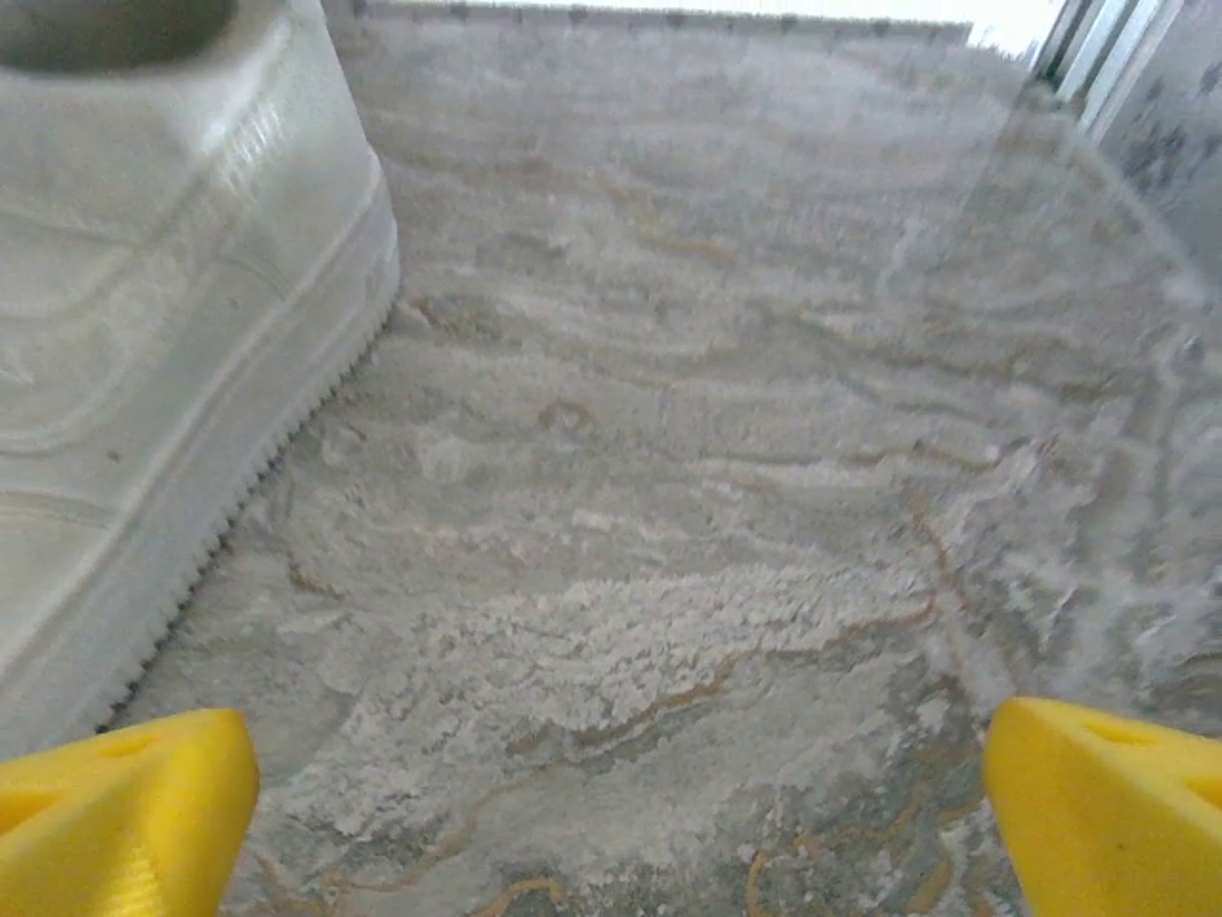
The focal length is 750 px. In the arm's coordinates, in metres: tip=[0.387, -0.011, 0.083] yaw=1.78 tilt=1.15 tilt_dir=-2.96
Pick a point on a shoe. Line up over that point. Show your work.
Shoe: at (201, 249)
Where the gripper would land: (604, 867)
Offset right in the image ≈ -0.087 m
Offset up in the image ≈ 0.101 m
Image right, in the arm's axes = (cos(yaw), sin(yaw)) = (cos(1.78), sin(1.78)) = (-0.208, 0.978)
Image up, in the arm's axes = (-sin(yaw), cos(yaw)) = (-0.978, -0.208)
Move = offset right × image right + offset up × image up = -0.087 × (-0.208, 0.978) + 0.101 × (-0.978, -0.208) = (-0.081, -0.106) m
Target = tip + move = (0.387, -0.011) + (-0.081, -0.106) = (0.306, -0.117) m
Distance to move = √((-0.081)² + (-0.106)²) = 0.133 m
Lined up before moving (within 0.02 m)? 0.133 ≥ 0.02, so no
